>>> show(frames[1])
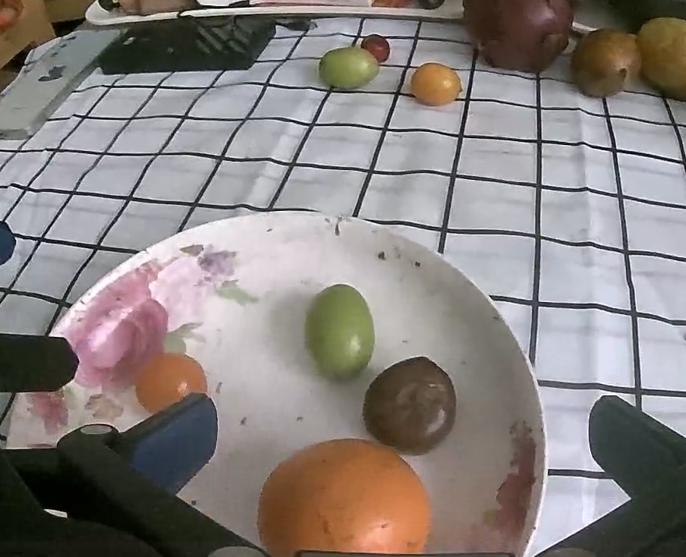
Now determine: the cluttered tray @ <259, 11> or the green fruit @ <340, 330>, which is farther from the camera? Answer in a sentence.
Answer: Ranking the cluttered tray @ <259, 11> and the green fruit @ <340, 330> by depth, the farther comes out as the cluttered tray.
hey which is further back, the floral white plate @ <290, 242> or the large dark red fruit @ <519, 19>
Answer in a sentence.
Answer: Between the floral white plate @ <290, 242> and the large dark red fruit @ <519, 19>, the object deeper in the scene is the large dark red fruit.
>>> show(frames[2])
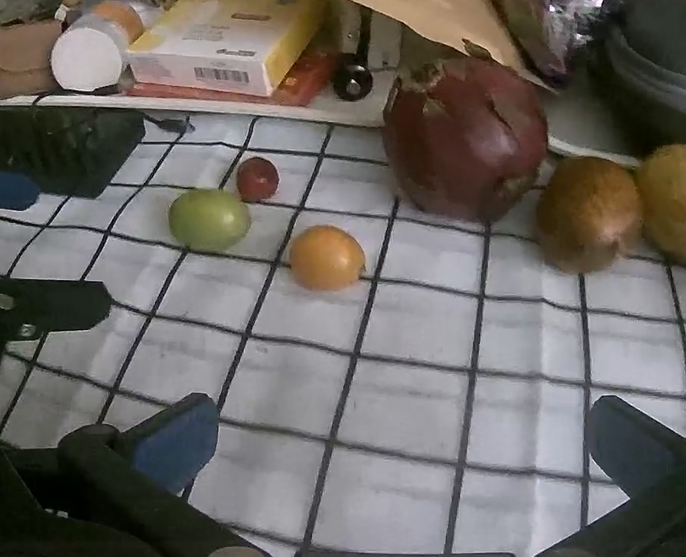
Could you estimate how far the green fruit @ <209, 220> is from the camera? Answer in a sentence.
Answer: Seen from the camera, the green fruit @ <209, 220> lies at a depth of 0.249 m.
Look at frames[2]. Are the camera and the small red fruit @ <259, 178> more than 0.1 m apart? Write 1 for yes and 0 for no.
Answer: 1
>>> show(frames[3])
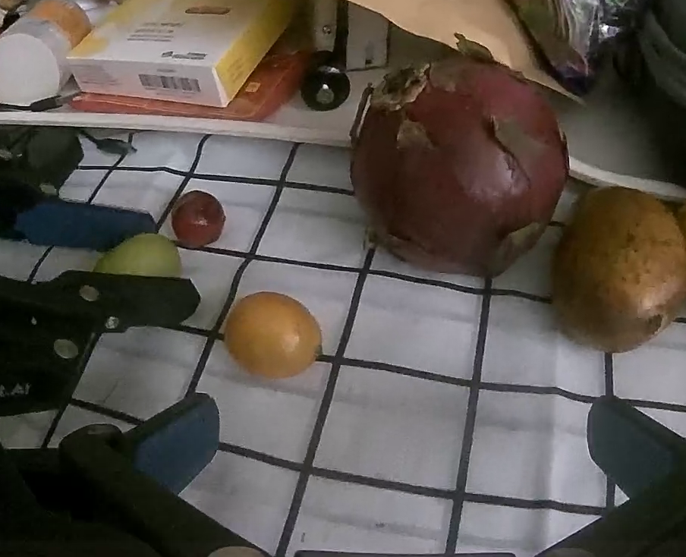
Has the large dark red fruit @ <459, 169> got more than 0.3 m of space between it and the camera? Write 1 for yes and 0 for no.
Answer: 0
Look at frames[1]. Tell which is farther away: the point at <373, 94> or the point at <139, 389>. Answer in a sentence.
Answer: Between the point at <373, 94> and the point at <139, 389>, the greater distance from the camera belongs to the point at <373, 94>.
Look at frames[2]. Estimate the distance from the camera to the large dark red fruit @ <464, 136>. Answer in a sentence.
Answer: Measured from the camera, the large dark red fruit @ <464, 136> is 0.227 m away.
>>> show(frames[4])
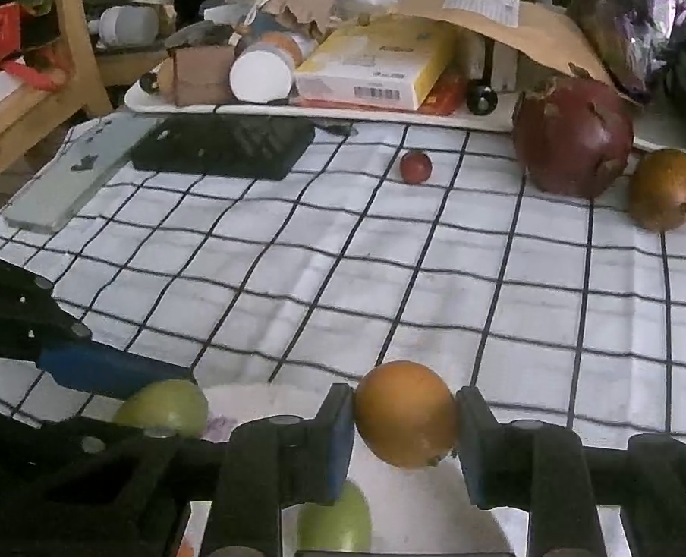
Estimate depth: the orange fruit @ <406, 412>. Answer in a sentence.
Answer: The camera is separated from the orange fruit @ <406, 412> by 0.135 m.
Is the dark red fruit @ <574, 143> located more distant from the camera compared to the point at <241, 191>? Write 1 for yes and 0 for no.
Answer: 0
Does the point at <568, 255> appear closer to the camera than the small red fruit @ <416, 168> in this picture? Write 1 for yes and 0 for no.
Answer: 1
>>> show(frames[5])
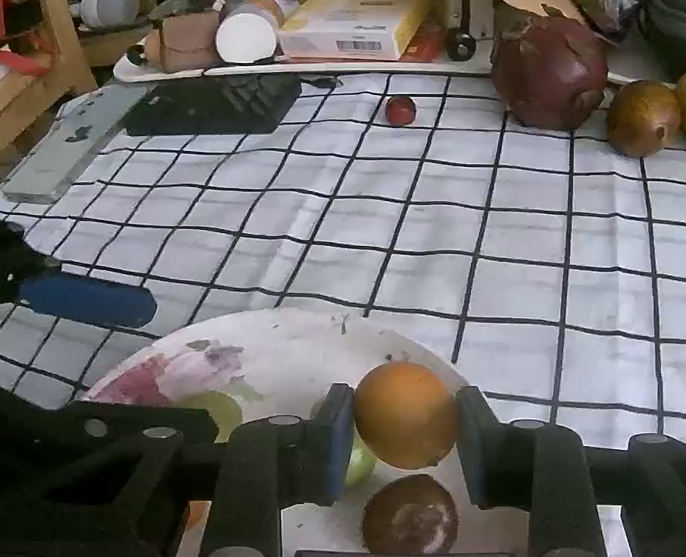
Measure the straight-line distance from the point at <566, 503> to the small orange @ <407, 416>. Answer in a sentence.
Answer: The distance of the point at <566, 503> from the small orange @ <407, 416> is about 0.067 m.
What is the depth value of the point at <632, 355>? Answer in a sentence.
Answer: The camera is separated from the point at <632, 355> by 0.226 m.
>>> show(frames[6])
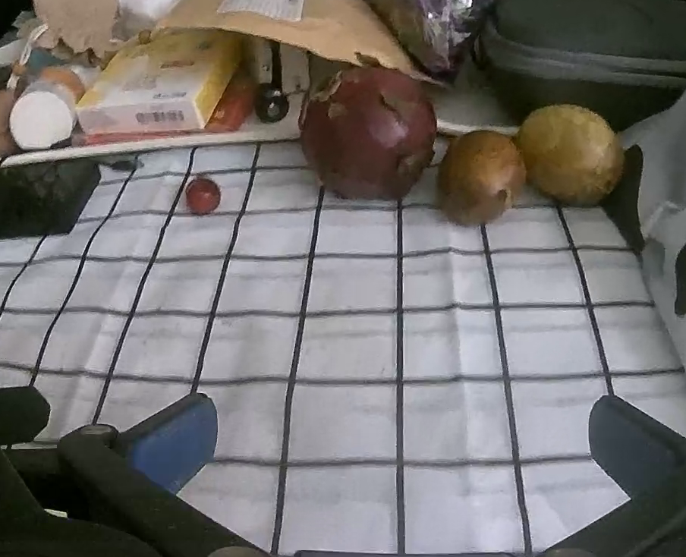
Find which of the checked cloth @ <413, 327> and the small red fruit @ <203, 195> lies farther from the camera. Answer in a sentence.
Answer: Between the checked cloth @ <413, 327> and the small red fruit @ <203, 195>, the more distant from the lens is the small red fruit.
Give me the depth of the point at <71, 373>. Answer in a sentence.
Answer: The distance from the camera to the point at <71, 373> is 0.259 m.
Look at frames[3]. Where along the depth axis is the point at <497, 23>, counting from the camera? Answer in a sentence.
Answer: The z-distance from the camera to the point at <497, 23> is 0.242 m.
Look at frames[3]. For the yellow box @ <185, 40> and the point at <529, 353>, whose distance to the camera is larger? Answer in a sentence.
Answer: In terms of distance to the camera, between the yellow box @ <185, 40> and the point at <529, 353> the larger belongs to the yellow box @ <185, 40>.
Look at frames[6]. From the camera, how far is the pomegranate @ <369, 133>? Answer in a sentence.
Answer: Looking through the camera, the pomegranate @ <369, 133> is about 0.286 m away.
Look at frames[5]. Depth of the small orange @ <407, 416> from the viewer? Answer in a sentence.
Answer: From the lens, the small orange @ <407, 416> is about 0.135 m away.
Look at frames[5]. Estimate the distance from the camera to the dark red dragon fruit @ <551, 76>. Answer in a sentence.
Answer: The dark red dragon fruit @ <551, 76> has a depth from the camera of 0.310 m.
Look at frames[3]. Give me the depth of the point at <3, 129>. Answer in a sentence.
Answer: The point at <3, 129> sits 0.279 m from the camera.
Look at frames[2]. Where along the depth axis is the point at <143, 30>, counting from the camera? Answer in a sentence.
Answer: The distance from the camera to the point at <143, 30> is 0.372 m.
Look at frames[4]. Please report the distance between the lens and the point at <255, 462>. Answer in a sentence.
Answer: The estimated depth of the point at <255, 462> from the camera is 0.085 m.
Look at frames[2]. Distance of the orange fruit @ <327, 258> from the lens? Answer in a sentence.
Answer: The depth of the orange fruit @ <327, 258> is 0.233 m.
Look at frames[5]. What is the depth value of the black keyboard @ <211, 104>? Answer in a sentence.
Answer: Seen from the camera, the black keyboard @ <211, 104> lies at a depth of 0.427 m.
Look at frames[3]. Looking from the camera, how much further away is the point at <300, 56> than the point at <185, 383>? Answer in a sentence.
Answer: The depth gap between the point at <185, 383> and the farther point at <300, 56> is 0.107 m.
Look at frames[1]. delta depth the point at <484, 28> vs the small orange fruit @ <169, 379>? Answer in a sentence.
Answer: The distance from the camera to the point at <484, 28> exceeds that to the small orange fruit @ <169, 379> by 0.133 m.
